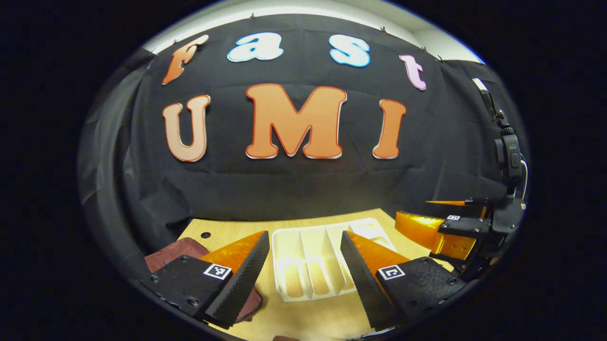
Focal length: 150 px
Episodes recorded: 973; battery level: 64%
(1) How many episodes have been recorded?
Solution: 973 episodes
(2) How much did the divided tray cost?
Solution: The photo can't show that.
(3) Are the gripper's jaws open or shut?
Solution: The gripper's jaws are open.
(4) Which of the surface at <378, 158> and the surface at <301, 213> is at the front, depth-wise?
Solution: surface at <378, 158>
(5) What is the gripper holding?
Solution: The gripper isn't holding anything.
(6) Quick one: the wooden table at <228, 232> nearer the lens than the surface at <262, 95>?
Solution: no
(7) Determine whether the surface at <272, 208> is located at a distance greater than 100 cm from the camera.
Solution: no
